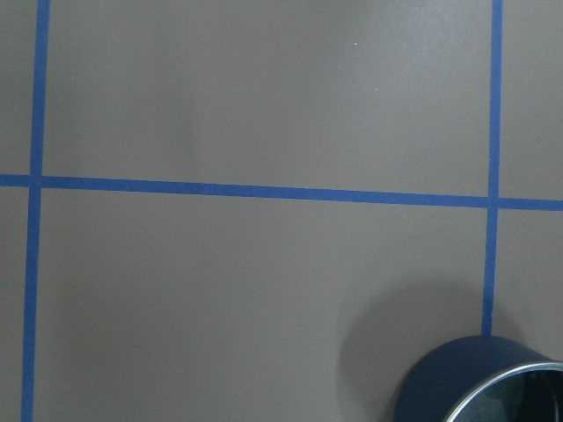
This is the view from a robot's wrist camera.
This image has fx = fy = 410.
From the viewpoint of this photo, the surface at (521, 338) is 0.375 metres away.
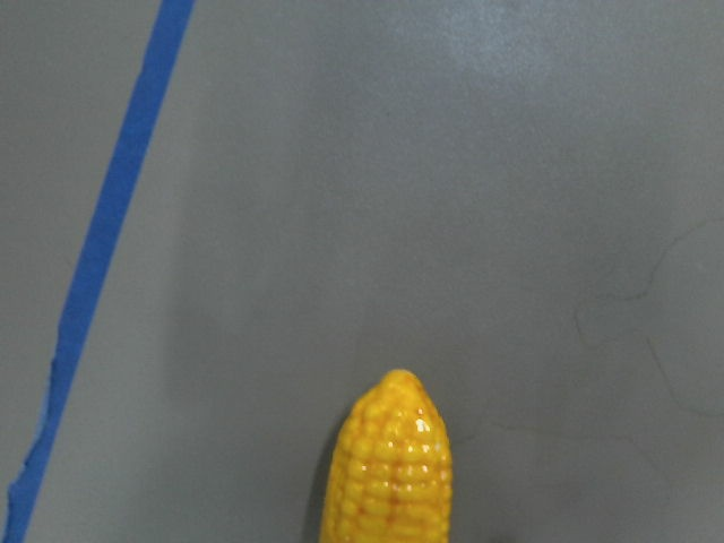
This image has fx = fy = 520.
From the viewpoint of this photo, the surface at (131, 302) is 0.170 metres away.
